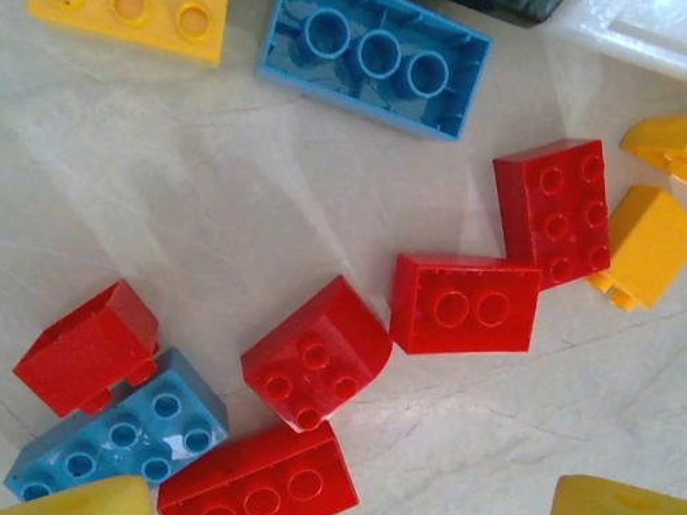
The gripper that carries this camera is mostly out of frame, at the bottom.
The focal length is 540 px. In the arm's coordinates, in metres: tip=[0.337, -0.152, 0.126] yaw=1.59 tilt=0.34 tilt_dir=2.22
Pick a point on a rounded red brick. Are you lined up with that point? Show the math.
Rounded red brick: at (315, 354)
Going straight down, the gripper lands at: (272, 339)
Error right in the image ≈ 0.013 m
Error up in the image ≈ -0.004 m
Image right, in the arm's axes = (cos(yaw), sin(yaw)) = (cos(1.59), sin(1.59)) = (-0.019, 1.000)
Image up, in the arm's axes = (-sin(yaw), cos(yaw)) = (-1.000, -0.019)
Move = error right × image right + error up × image up = 0.013 × (-0.019, 1.000) + (-0.004) × (-1.000, -0.019) = (0.004, 0.013) m
Target = tip + move = (0.337, -0.152) + (0.004, 0.013) = (0.341, -0.139) m
Distance to move = √(0.004² + 0.013²) = 0.014 m
Lined up (within 0.02 m)? 0.014 < 0.02, so yes
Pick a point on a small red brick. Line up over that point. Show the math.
Small red brick: at (89, 347)
Going straight down, the gripper lands at: (272, 339)
Error right in the image ≈ -0.053 m
Error up in the image ≈ 0.008 m
Image right, in the arm's axes = (cos(yaw), sin(yaw)) = (cos(1.59), sin(1.59)) = (-0.019, 1.000)
Image up, in the arm's axes = (-sin(yaw), cos(yaw)) = (-1.000, -0.019)
Move = error right × image right + error up × image up = -0.053 × (-0.019, 1.000) + 0.008 × (-1.000, -0.019) = (-0.007, -0.053) m
Target = tip + move = (0.337, -0.152) + (-0.007, -0.053) = (0.330, -0.205) m
Distance to move = √((-0.007)² + (-0.053)²) = 0.053 m
Already lined up (within 0.02 m)? 0.053 ≥ 0.02, so no
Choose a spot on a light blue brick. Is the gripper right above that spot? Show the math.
Light blue brick: at (123, 443)
Going straight down, the gripper lands at: (272, 339)
Error right in the image ≈ -0.049 m
Error up in the image ≈ -0.027 m
Image right, in the arm's axes = (cos(yaw), sin(yaw)) = (cos(1.59), sin(1.59)) = (-0.019, 1.000)
Image up, in the arm's axes = (-sin(yaw), cos(yaw)) = (-1.000, -0.019)
Move = error right × image right + error up × image up = -0.049 × (-0.019, 1.000) + (-0.027) × (-1.000, -0.019) = (0.028, -0.048) m
Target = tip + move = (0.337, -0.152) + (0.028, -0.048) = (0.365, -0.200) m
Distance to move = √(0.028² + (-0.048)²) = 0.056 m
Lined up (within 0.02 m)? 0.056 ≥ 0.02, so no
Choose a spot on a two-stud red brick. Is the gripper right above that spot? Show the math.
Two-stud red brick: at (463, 303)
Going straight down, the gripper lands at: (272, 339)
Error right in the image ≈ 0.065 m
Error up in the image ≈ 0.010 m
Image right, in the arm's axes = (cos(yaw), sin(yaw)) = (cos(1.59), sin(1.59)) = (-0.019, 1.000)
Image up, in the arm's axes = (-sin(yaw), cos(yaw)) = (-1.000, -0.019)
Move = error right × image right + error up × image up = 0.065 × (-0.019, 1.000) + 0.010 × (-1.000, -0.019) = (-0.011, 0.065) m
Target = tip + move = (0.337, -0.152) + (-0.011, 0.065) = (0.326, -0.087) m
Distance to move = √((-0.011)² + 0.065²) = 0.066 m
Lined up (within 0.02 m)? 0.066 ≥ 0.02, so no
